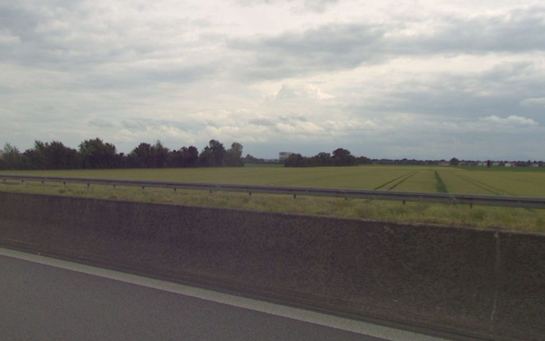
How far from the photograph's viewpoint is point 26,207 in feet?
27.7

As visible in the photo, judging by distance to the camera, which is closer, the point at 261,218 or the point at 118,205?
the point at 261,218

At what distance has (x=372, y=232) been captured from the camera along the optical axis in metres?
5.57

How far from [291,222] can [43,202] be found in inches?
172

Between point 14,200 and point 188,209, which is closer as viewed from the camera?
point 188,209

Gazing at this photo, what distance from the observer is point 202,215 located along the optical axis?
665 centimetres

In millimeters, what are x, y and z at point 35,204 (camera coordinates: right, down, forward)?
(-3716, 531, 8393)

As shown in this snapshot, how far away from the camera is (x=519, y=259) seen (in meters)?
4.93

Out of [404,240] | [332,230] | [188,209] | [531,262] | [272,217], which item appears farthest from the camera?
[188,209]

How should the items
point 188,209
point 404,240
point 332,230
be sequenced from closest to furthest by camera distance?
point 404,240, point 332,230, point 188,209

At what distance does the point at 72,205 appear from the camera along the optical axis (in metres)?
7.87

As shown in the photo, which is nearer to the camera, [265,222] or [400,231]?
[400,231]

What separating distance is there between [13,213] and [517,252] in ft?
23.3

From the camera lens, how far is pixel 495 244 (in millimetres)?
5020

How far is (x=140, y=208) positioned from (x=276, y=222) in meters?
2.03

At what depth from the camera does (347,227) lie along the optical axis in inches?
223

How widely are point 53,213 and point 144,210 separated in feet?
6.53

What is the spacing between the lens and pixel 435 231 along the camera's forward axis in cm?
525

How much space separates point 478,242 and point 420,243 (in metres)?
0.48

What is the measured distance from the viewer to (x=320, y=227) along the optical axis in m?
5.84

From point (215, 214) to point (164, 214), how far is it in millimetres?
784

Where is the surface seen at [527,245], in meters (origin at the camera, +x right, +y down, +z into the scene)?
(1.97, 0.56, 4.93)

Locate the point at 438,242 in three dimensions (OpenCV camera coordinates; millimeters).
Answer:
(1400, 595, 5264)
